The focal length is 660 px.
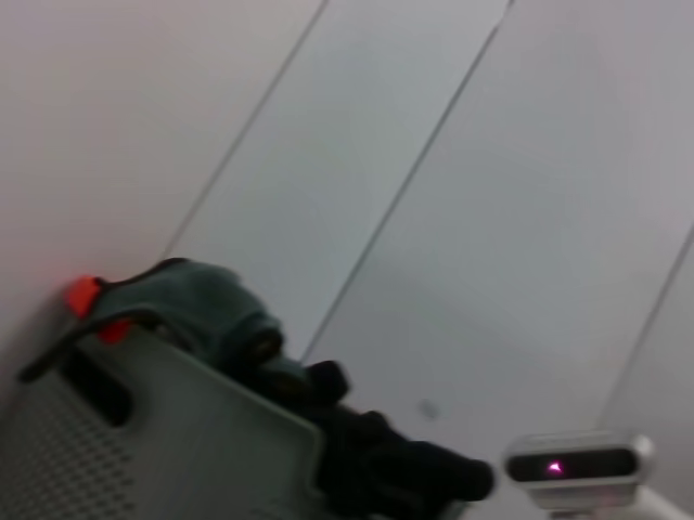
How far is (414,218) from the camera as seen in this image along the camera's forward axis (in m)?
0.993

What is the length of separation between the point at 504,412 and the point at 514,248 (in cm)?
23.4

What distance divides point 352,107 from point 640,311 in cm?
48.3

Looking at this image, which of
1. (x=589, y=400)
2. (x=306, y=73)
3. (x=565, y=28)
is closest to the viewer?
(x=306, y=73)

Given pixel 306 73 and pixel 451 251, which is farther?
pixel 451 251

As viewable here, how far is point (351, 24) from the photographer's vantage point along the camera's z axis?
0.742 m

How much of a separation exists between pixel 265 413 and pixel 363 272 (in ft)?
1.770

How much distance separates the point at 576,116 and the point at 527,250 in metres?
0.230

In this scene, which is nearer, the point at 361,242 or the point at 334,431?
the point at 334,431

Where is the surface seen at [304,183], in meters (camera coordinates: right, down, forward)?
(-0.043, -0.096, 0.792)

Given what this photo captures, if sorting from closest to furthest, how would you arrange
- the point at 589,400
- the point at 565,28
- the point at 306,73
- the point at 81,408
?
the point at 81,408 < the point at 306,73 < the point at 589,400 < the point at 565,28

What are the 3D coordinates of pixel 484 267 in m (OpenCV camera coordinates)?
(0.209, 0.005, 0.958)

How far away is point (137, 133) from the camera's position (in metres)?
0.572

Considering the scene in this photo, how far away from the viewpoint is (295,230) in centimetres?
81.9

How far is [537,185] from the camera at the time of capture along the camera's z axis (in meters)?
0.985

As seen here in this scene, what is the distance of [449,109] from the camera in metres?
0.996

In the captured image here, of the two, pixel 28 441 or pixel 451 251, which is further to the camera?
pixel 451 251

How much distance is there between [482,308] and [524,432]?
0.177 metres

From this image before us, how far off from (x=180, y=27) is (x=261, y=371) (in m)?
0.300

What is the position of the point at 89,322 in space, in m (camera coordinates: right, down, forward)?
(-0.188, 0.044, 0.498)

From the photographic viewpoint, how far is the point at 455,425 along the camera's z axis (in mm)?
901

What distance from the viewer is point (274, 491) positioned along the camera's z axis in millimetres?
424

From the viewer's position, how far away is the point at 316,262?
2.939ft
